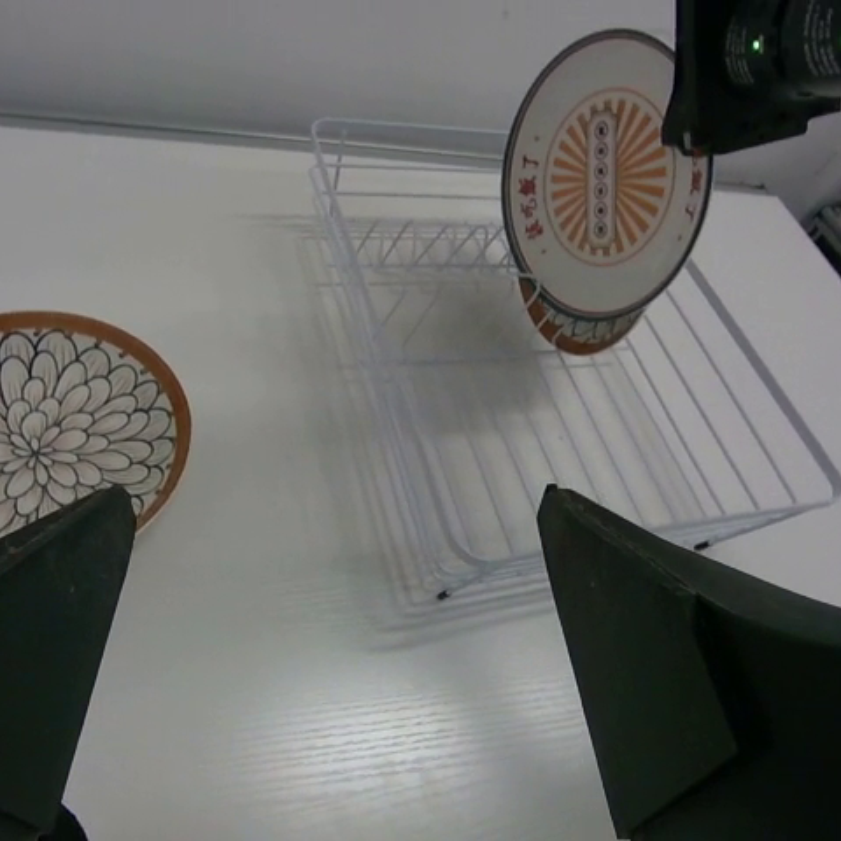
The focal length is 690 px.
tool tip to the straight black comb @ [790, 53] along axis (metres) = no straight black comb in this image
